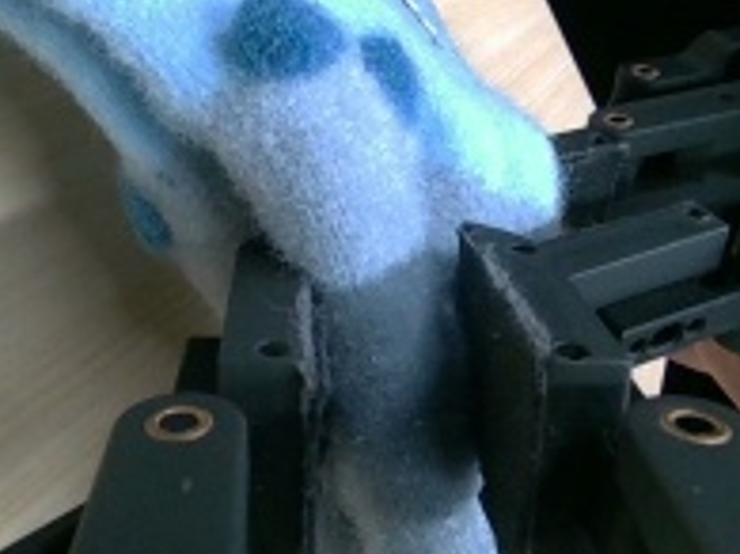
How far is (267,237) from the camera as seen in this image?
3.64 inches

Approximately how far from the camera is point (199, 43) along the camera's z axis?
84 millimetres

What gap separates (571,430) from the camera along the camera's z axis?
2.87 inches

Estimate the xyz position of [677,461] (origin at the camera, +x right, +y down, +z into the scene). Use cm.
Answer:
(2.3, 1.4, 6.4)

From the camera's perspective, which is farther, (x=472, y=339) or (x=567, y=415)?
(x=472, y=339)

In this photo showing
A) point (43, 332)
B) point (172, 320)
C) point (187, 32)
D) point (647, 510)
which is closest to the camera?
point (647, 510)

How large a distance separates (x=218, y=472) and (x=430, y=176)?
0.051 meters

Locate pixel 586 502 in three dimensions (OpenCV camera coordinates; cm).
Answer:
(1.9, 2.0, 7.5)

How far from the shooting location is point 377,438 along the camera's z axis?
9.1 centimetres

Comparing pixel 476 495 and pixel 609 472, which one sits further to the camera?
pixel 476 495

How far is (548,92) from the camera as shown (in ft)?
1.196

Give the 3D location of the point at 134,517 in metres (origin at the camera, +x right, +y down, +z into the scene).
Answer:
(-0.016, 0.017, 0.056)

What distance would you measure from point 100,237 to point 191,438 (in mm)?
78

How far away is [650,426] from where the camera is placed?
0.225 feet

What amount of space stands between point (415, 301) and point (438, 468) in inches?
0.73

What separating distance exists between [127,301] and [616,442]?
8.9cm

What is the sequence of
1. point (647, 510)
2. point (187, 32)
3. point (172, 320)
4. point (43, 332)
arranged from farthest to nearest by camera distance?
point (172, 320) > point (43, 332) > point (187, 32) > point (647, 510)

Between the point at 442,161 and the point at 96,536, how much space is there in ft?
0.202

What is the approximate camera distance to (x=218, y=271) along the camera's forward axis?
9.9 cm

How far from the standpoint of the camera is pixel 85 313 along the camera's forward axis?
127 mm

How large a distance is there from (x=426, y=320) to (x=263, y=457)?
0.093 feet

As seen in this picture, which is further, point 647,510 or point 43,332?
point 43,332

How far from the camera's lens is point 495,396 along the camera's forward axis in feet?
0.280
